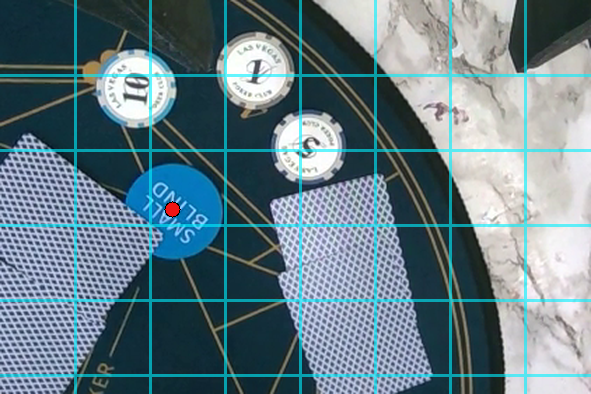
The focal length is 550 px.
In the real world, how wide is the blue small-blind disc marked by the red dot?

The blue small-blind disc marked by the red dot: about 0.039 metres.

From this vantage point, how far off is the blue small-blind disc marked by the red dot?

0.285 metres.

